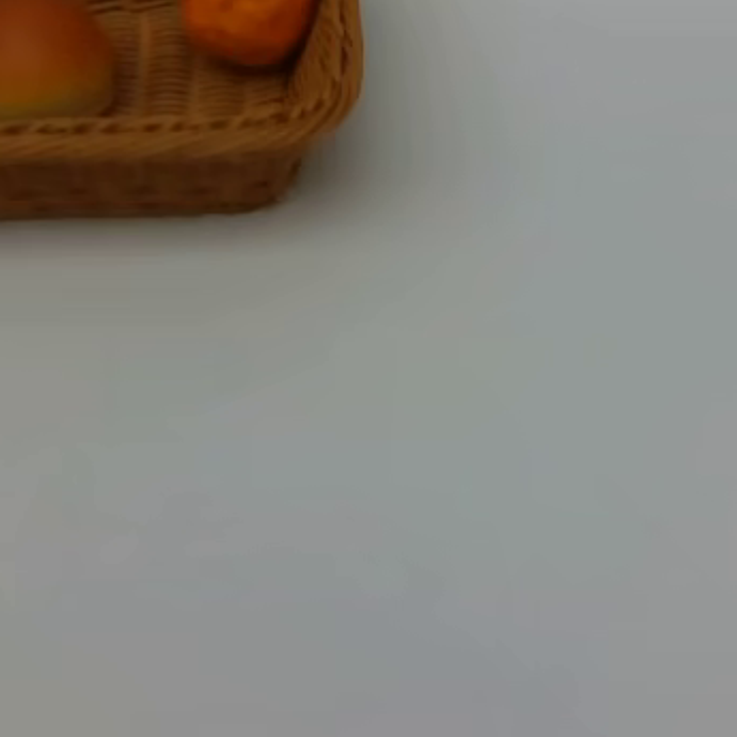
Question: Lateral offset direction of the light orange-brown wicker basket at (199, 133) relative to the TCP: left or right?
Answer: left

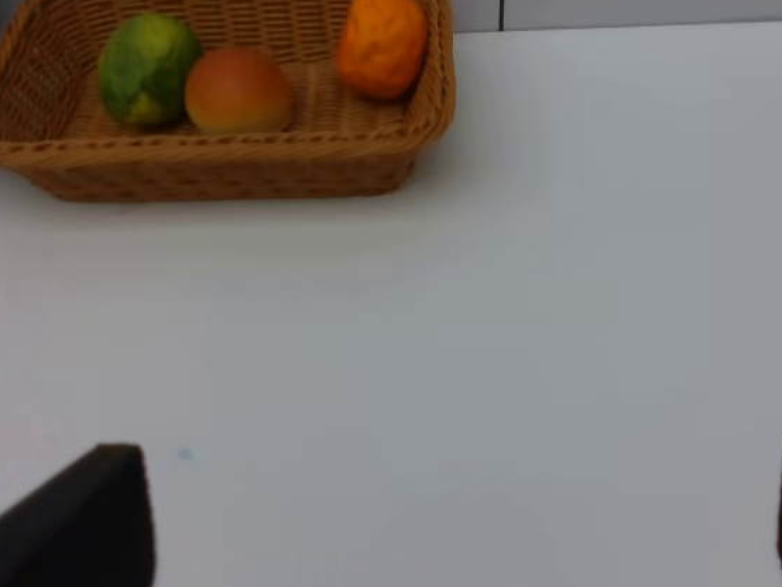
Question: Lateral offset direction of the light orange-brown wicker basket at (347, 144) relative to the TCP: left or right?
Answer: left

